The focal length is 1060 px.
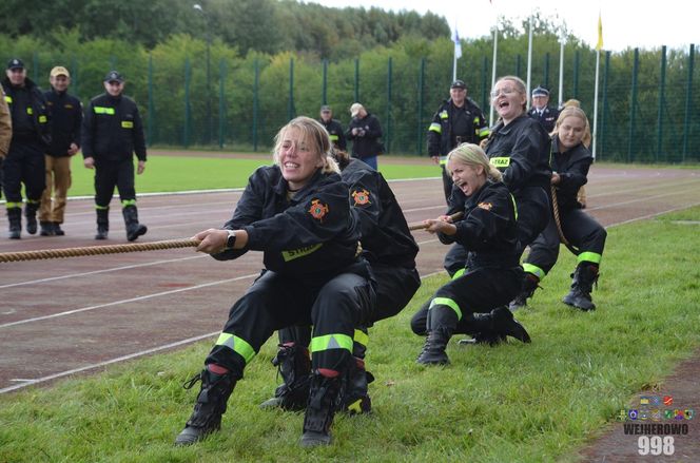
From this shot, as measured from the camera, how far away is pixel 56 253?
182 inches

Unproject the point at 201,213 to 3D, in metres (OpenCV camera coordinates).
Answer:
(-2.52, -0.31, 18.02)

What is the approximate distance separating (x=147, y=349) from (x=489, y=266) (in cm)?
236

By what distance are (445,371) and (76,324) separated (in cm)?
319

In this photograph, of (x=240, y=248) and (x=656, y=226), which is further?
(x=656, y=226)

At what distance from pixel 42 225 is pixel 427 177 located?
57.8ft

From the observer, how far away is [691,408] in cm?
526

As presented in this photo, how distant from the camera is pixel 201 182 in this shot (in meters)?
27.0

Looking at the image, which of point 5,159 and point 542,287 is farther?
point 5,159

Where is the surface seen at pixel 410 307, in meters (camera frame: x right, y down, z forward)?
(0.49, 0.62, 8.61)

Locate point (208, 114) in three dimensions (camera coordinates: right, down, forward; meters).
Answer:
(-7.28, -6.01, 54.28)

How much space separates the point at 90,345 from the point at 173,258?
508 centimetres

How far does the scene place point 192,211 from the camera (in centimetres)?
1844

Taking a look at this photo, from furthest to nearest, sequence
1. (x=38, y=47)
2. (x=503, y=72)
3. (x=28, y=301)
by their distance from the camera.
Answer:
1. (x=38, y=47)
2. (x=503, y=72)
3. (x=28, y=301)

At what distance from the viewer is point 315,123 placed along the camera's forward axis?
5305mm

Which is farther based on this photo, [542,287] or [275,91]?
[275,91]

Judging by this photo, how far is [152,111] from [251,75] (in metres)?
5.70

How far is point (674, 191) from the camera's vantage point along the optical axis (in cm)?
2545

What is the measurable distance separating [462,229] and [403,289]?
0.82 m

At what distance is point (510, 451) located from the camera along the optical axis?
4.53 metres

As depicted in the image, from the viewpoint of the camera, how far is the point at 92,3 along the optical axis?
2948 inches

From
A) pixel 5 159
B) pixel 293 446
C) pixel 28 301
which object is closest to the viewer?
pixel 293 446

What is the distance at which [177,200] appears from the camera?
20859 mm
